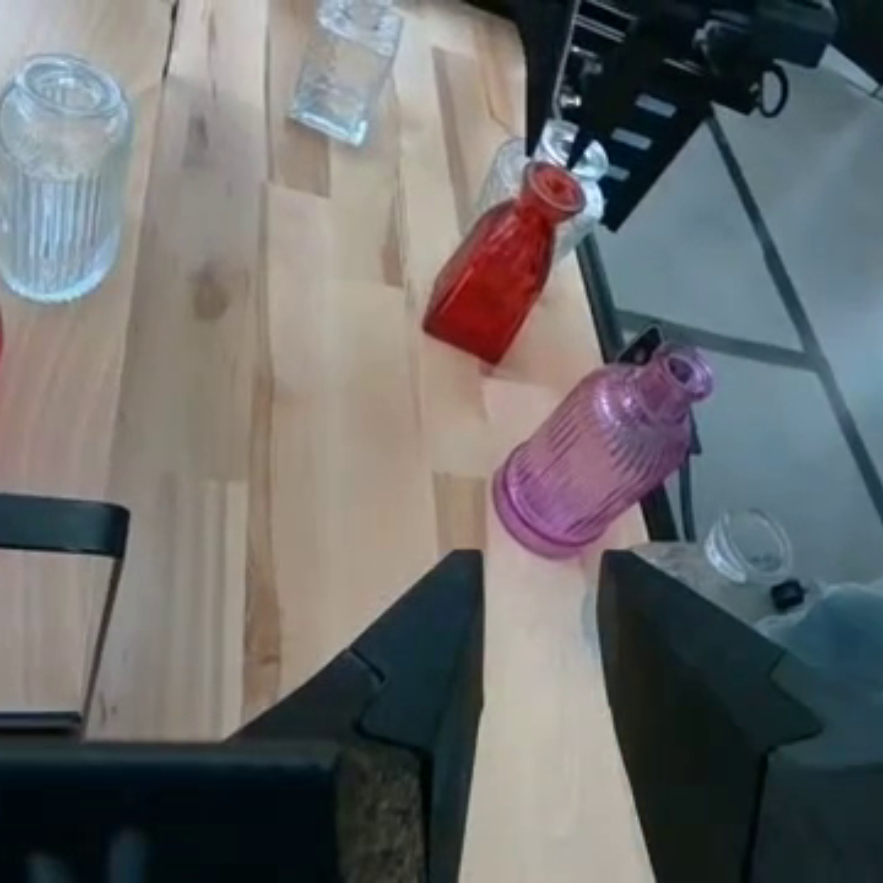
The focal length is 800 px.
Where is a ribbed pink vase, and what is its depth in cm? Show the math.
Pixel: (607, 450)
Endpoints: (564, 403), (650, 490)
Apparent span = √((650 − 564)² + (490 − 403)²) = 122 px
Physical span ≈ 5.8 cm
Distance = focal length × physical span / apparent span = 800 × 5.8 / 122 = 38.0 cm
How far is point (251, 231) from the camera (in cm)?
45.5
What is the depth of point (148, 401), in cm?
37.0
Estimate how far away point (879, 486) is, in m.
2.149
